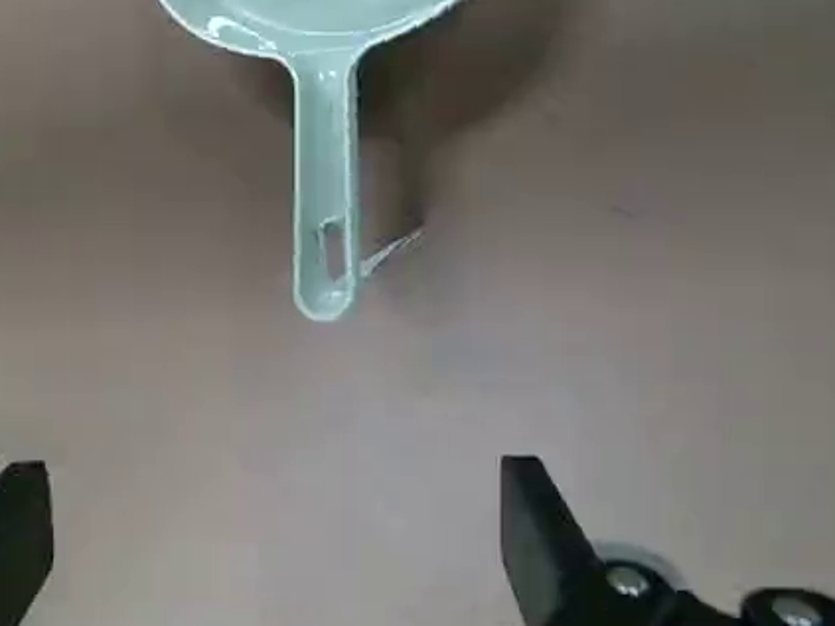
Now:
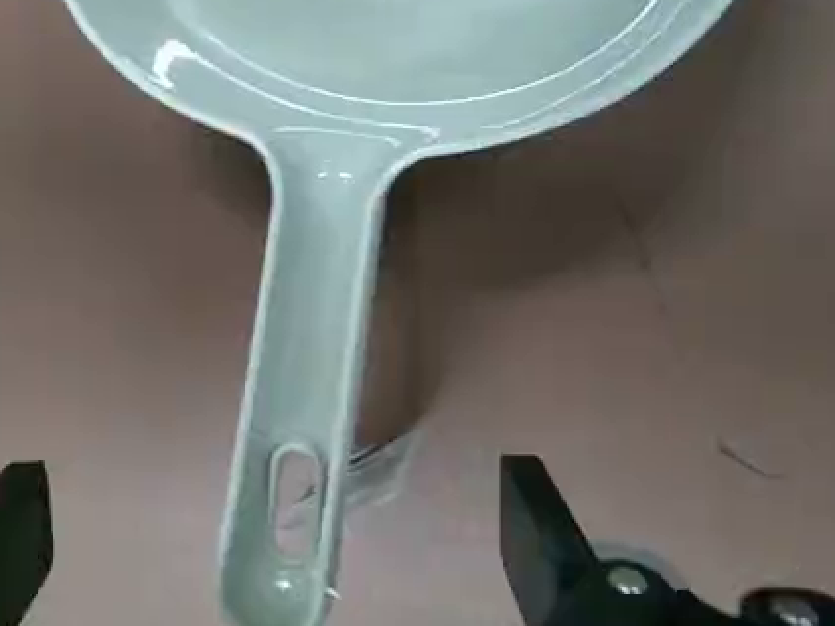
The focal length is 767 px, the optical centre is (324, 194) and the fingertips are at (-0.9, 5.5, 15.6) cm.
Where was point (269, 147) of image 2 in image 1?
[288, 61]
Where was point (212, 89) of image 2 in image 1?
[248, 40]
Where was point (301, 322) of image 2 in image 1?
[321, 158]
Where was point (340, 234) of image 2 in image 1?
[335, 104]
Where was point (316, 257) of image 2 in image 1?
[324, 120]
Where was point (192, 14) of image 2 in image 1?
[235, 3]
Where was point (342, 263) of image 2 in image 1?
[336, 113]
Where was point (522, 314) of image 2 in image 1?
[470, 148]
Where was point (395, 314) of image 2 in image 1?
[395, 164]
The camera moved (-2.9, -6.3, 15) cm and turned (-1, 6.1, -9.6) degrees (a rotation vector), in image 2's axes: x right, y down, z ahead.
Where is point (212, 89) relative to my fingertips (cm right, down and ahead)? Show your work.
Same point in image 1: (248, 40)
Lens distortion: small
With the camera's turn undone = (248, 40) rotated by (1, -6.1, 9.6) degrees = (193, 6)
Parallax in y = 6 − 89 = -83 px
Pixels from centre = 6 − 194 = -188 px
Depth = (focal length × move down − pixels from centre × move ahead) ÷ parallax = (767 × (-6.3) − (-188) × 15) ÷ (-83) = (-4832.1 − (-2820)) ÷ (-83) = -2012.1 ÷ (-83) = 24.2 cm
Right of the camera = (x − centre x) × depth ÷ focal length = (212 − 324) × 24.2 ÷ 767 = -3.5 cm
Down from the camera = (y − centre y) × depth ÷ focal length = (89 − 194) × 24.2 ÷ 767 = -3.3 cm
From the fingertips = (right, down, depth) − fingertips = (-3.5, -3.3, 24.2) − (-0.9, 5.5, 15.6) = (-2.6, -8.8, 8.6) cm
Between the fingers? no
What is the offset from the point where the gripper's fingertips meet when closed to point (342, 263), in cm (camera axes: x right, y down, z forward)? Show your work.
Same point in image 1: (336, 113)
Lens distortion: small
With the camera's turn undone = (336, 113) rotated by (1, -6.1, 9.6) degrees = (269, 96)
Parallax in y = 96 − 263 = -167 px
Pixels from centre = 96 − 194 = -98 px
Depth = (focal length × move down − pixels from centre × move ahead) ÷ parallax = (767 × (-6.3) − (-98) × 15) ÷ (-167) = (-4832.1 − (-1470)) ÷ (-167) = -3362.1 ÷ (-167) = 20.1 cm
Right of the camera = (x − centre x) × depth ÷ focal length = (342 − 324) × 20.1 ÷ 767 = 0.5 cm
Down from the camera = (y − centre y) × depth ÷ focal length = (263 − 194) × 20.1 ÷ 767 = 1.8 cm
From the fingertips = (right, down, depth) − fingertips = (0.5, 1.8, 20.1) − (-0.9, 5.5, 15.6) = (1.4, -3.7, 4.5) cm
Between the fingers? no
